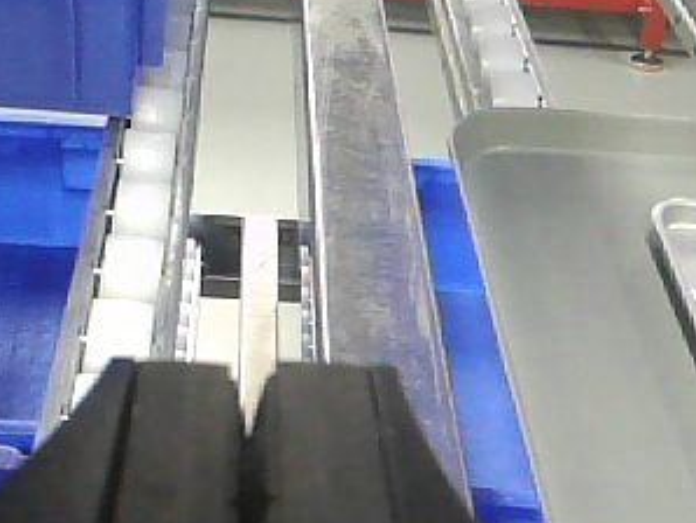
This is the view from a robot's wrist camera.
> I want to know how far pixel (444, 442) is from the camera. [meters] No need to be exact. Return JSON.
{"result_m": 0.36}
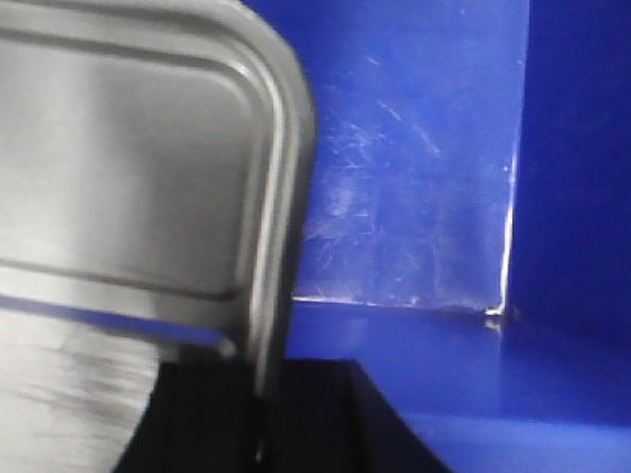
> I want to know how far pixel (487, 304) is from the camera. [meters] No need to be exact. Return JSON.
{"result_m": 0.34}
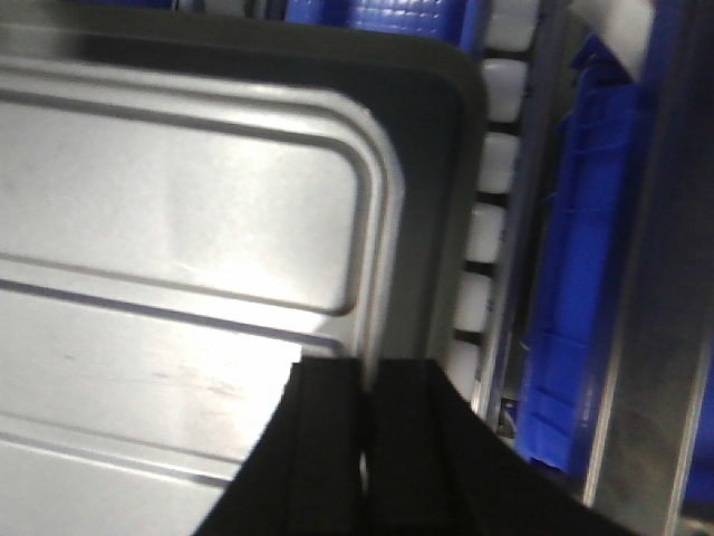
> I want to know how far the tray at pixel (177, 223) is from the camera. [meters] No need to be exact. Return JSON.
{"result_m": 0.13}
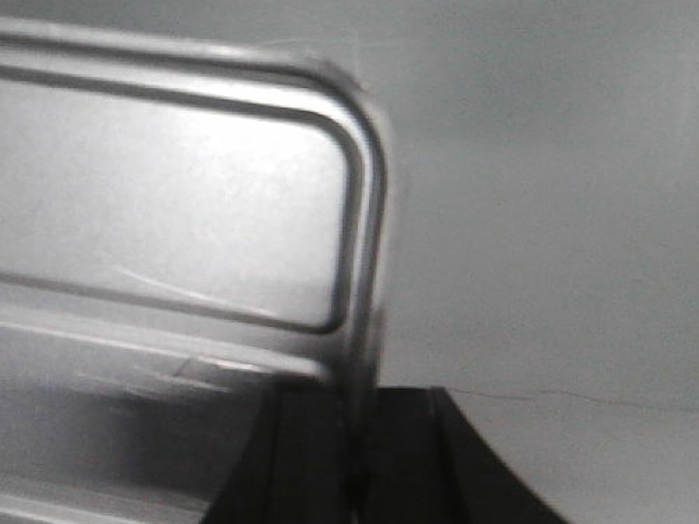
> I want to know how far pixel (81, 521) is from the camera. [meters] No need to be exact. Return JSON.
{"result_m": 0.14}
